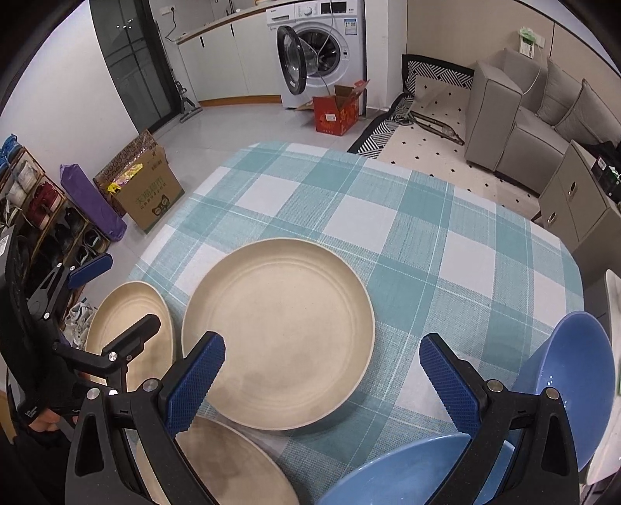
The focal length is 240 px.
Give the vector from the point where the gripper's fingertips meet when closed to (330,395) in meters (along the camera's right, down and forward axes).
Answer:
(0.006, 0.075, 0.059)

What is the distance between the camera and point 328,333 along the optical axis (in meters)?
0.23

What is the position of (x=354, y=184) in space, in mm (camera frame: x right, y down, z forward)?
(49, -124, 334)

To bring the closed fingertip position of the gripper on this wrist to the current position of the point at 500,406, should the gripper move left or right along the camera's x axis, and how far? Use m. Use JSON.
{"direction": "right", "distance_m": 0.058}

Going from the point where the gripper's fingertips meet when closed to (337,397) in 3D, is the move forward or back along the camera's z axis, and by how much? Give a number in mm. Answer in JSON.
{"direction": "forward", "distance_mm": 52}

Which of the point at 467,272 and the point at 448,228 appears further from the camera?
the point at 448,228

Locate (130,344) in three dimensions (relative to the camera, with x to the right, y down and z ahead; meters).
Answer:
(-0.133, 0.052, 0.119)

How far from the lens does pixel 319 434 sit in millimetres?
183

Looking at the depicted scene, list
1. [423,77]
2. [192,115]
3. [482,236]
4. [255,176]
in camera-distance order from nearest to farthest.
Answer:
[482,236], [255,176], [423,77], [192,115]

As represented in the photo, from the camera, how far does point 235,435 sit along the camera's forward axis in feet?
0.54

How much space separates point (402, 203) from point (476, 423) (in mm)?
298

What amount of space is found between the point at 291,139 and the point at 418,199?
1.16 meters

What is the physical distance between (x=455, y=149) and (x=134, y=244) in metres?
1.83

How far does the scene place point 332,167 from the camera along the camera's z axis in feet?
1.17

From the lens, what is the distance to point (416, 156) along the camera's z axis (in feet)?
3.44

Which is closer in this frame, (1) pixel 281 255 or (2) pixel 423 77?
(1) pixel 281 255

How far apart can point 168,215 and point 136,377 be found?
1.05 m

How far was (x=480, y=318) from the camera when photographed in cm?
22.0

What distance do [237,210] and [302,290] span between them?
169mm

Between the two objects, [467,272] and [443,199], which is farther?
[443,199]

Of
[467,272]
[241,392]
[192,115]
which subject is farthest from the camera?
[192,115]

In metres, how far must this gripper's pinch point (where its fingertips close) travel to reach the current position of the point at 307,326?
0.11

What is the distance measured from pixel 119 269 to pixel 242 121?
51.94 inches

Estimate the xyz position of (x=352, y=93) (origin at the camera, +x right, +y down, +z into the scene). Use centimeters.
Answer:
(16.3, -93.7, 101.0)

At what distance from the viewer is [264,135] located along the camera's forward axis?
128.7 centimetres

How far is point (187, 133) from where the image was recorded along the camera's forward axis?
1.54 meters

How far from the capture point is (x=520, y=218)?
28.1cm
